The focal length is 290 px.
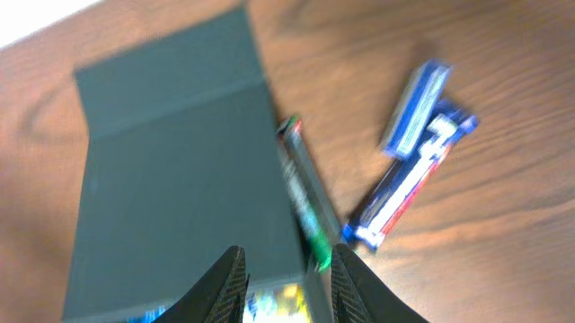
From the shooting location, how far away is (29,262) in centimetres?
32.5

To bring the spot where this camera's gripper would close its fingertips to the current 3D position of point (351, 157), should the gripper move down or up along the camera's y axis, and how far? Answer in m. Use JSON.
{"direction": "up", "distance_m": 0.037}

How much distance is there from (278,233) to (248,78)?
15.3cm

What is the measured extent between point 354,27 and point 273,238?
20.1 cm

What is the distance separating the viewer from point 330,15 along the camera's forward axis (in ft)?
0.888

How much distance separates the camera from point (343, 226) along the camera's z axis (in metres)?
0.272

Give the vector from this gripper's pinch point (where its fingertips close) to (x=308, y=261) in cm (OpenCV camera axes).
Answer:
(2.0, 4.9, 14.6)

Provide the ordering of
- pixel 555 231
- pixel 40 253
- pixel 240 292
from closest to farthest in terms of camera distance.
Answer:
pixel 240 292
pixel 555 231
pixel 40 253

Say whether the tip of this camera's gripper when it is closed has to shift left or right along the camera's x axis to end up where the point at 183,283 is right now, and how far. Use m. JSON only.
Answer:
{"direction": "left", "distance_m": 0.076}

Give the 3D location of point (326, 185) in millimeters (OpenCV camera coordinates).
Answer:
(39, 24, 275)

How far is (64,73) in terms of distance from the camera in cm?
31.2

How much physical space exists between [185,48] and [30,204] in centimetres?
24.9

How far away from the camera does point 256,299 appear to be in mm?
226

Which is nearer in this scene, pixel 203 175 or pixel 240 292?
pixel 240 292

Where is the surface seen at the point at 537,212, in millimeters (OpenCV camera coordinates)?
(218, 45, 249)

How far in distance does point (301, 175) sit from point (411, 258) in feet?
0.417

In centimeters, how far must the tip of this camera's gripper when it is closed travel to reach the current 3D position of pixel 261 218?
13.0

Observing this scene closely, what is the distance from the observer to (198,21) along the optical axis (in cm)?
28.9

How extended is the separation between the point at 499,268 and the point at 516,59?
0.183m

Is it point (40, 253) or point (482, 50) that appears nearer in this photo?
point (482, 50)

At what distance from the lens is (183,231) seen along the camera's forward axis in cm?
23.6

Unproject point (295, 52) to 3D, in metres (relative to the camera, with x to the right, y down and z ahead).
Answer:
(0.010, -0.102, 0.276)

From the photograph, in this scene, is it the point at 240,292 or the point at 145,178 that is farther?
the point at 145,178

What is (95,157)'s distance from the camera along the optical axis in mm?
296

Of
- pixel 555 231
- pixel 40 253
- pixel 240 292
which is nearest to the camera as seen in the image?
pixel 240 292

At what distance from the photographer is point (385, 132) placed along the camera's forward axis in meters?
0.266

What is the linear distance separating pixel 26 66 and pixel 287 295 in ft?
1.205
